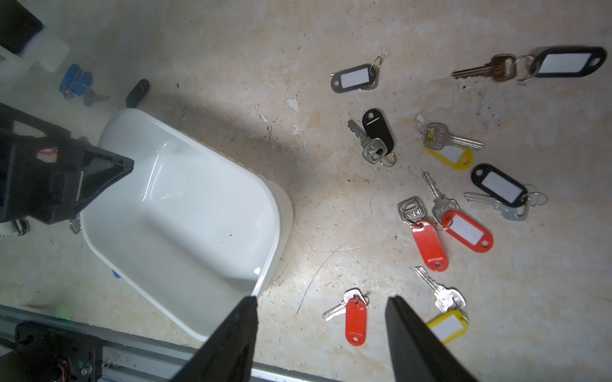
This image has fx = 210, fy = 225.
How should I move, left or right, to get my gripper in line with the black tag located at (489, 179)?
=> Right.
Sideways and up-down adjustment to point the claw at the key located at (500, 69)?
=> Right by 0.172m and up by 0.090m.
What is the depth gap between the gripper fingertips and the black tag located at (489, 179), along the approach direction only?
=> 0.121m.
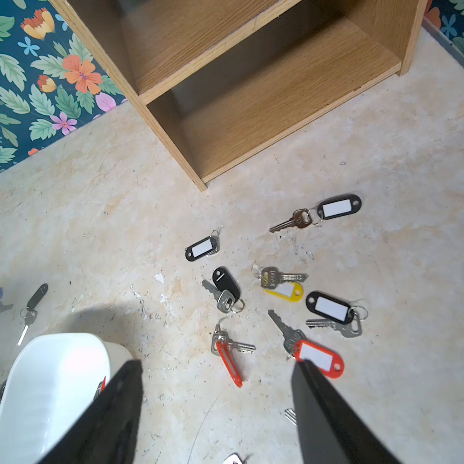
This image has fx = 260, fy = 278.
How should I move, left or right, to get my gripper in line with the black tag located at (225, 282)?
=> Right.
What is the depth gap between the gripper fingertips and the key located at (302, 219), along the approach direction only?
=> 0.233m.
